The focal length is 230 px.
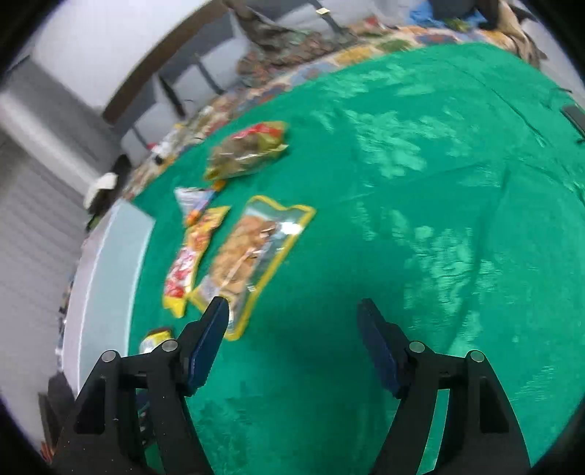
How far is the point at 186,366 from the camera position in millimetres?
64

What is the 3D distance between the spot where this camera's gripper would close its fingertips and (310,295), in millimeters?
50

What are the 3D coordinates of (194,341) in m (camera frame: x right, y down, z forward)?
(-0.036, 0.038, 0.075)

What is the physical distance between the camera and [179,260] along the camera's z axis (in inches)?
11.22

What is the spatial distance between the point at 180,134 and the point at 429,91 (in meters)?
1.11

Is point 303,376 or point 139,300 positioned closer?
point 303,376

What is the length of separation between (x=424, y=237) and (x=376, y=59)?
38.4 cm

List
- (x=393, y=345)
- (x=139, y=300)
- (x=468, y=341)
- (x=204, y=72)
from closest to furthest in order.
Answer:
1. (x=393, y=345)
2. (x=468, y=341)
3. (x=139, y=300)
4. (x=204, y=72)

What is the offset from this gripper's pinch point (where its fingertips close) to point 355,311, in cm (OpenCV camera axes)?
(4.7, 1.3, 2.3)

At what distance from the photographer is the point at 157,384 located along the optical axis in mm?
52

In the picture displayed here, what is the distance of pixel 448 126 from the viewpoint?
172 millimetres

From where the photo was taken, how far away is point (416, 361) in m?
0.06

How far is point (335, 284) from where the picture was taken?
6.67 inches

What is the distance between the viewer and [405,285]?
0.464 ft

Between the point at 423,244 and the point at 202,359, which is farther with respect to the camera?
the point at 423,244

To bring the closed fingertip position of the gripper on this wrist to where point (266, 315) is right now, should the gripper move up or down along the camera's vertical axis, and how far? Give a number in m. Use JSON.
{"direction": "down", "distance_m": 0.027}

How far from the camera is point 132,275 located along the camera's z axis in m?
0.37

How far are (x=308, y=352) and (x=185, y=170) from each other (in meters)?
0.45

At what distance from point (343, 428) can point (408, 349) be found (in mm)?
100

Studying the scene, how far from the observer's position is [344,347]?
14.3cm

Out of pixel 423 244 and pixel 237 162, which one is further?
pixel 237 162

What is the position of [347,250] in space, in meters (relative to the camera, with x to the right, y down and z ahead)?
(0.046, 0.007, 0.177)

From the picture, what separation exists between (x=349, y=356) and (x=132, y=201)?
0.79 metres

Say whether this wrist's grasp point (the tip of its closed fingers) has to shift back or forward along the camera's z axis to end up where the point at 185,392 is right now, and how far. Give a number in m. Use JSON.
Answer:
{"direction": "back", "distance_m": 0.071}

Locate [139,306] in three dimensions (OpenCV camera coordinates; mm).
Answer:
(-255, 109, 311)

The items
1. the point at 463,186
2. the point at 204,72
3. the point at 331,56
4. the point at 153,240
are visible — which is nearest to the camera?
the point at 463,186

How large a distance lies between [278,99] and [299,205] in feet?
0.96
